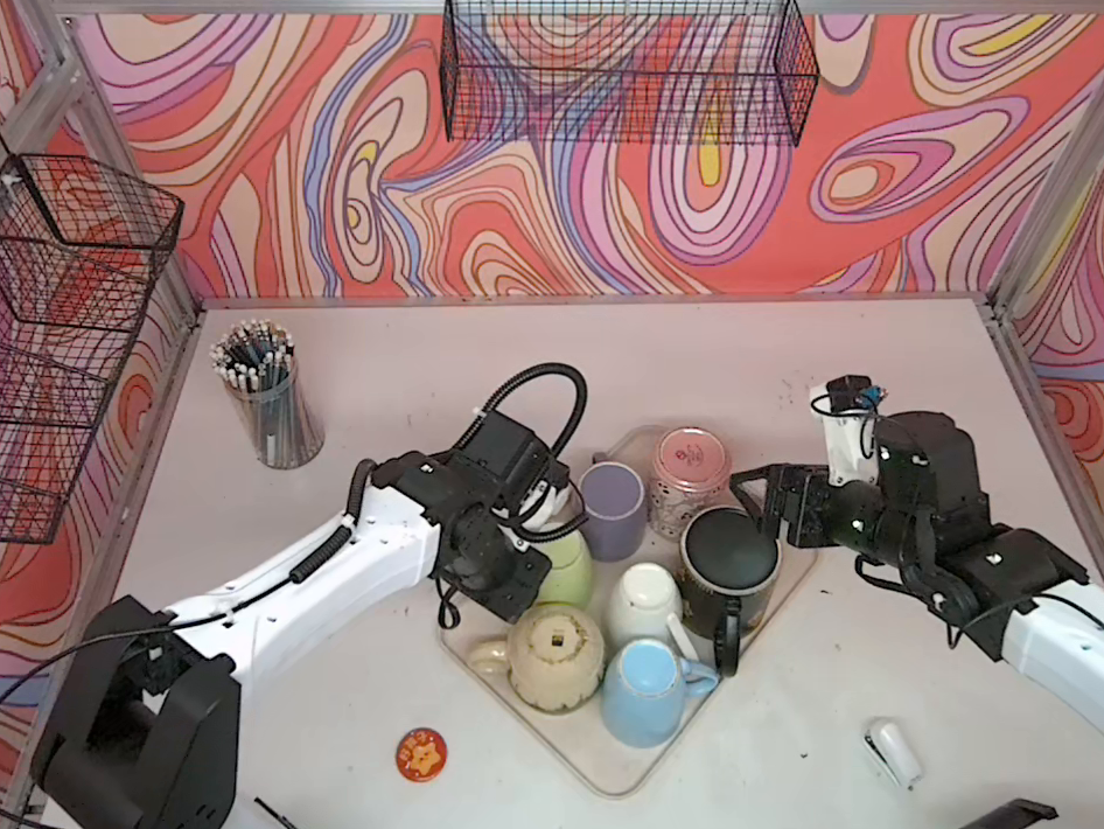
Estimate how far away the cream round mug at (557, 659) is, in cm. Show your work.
Physical size ≈ 10.0 cm
Opposite edges: (505, 659), (609, 659)
Size in pixels = 609 - 505 = 104 px
Focal length ≈ 860 px
Depth = focal length × physical size / size in pixels = 860 × 10.0 / 104 = 82.7 cm
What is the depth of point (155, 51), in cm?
97.3
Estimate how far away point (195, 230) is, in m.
1.168
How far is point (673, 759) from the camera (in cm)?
83.7
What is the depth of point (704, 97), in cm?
103.5
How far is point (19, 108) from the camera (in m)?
0.881
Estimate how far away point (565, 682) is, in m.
0.813
